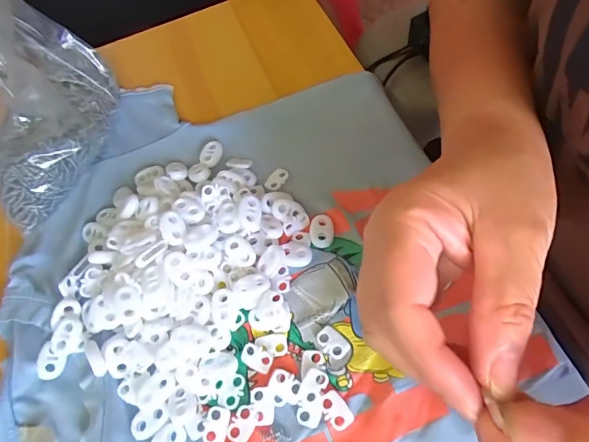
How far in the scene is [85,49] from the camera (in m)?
0.33

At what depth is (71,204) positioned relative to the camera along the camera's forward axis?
0.31 meters

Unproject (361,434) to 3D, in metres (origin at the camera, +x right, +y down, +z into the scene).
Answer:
(0.034, 0.108, 0.214)

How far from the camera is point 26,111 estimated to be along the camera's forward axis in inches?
11.25

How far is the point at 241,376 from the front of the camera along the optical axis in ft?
0.77

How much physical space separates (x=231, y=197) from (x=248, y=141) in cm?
5.6

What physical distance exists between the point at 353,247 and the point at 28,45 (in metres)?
0.28

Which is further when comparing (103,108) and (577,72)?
(103,108)

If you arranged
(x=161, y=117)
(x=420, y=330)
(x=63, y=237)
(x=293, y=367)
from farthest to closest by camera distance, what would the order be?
1. (x=161, y=117)
2. (x=63, y=237)
3. (x=293, y=367)
4. (x=420, y=330)

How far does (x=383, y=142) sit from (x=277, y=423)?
0.637 feet

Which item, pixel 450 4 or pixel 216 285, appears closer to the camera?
pixel 216 285

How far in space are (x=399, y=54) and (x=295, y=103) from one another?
16.27 inches

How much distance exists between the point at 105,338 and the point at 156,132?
16.2 cm

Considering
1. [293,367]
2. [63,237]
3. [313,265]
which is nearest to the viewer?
[293,367]

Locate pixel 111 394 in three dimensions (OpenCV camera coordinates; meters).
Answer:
(-0.102, 0.097, 0.236)

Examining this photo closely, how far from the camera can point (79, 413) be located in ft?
0.78

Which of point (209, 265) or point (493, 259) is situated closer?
point (493, 259)

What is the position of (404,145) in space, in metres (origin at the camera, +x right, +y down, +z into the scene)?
(0.076, -0.052, 0.293)

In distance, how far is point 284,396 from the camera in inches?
8.89

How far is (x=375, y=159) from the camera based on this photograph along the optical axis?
0.29m

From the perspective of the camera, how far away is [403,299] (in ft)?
0.48

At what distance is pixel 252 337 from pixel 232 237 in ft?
0.20

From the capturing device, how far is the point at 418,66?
652mm
